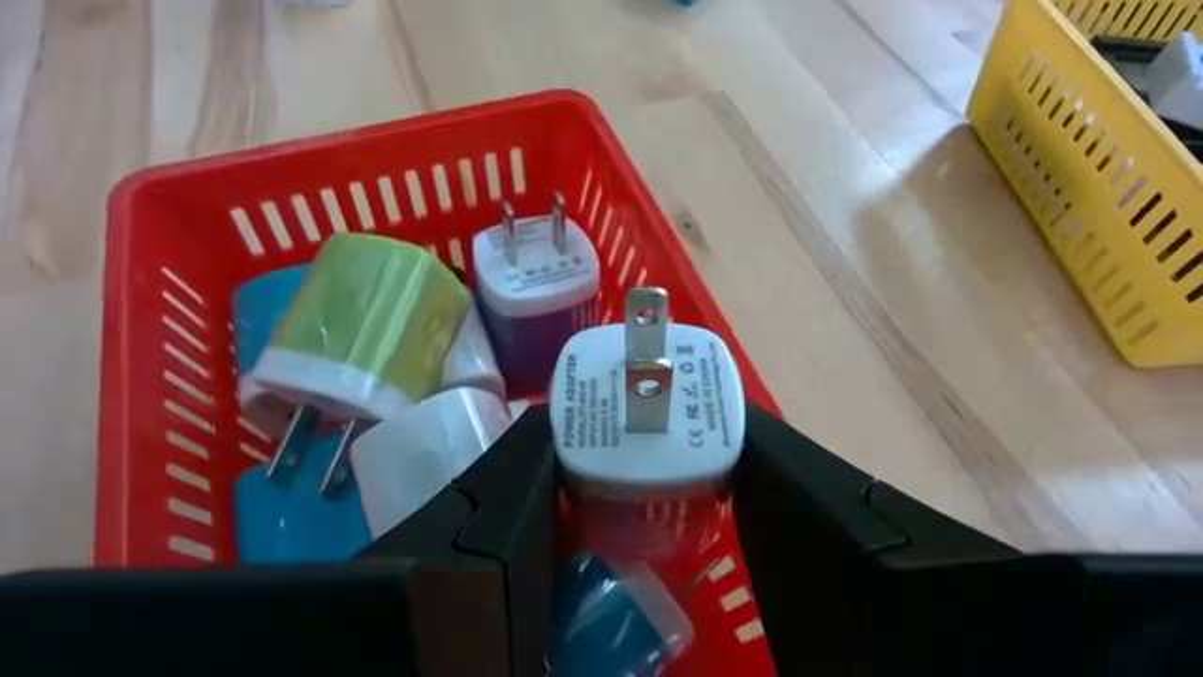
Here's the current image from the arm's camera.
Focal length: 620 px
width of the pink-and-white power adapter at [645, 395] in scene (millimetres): 29
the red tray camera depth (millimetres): 145
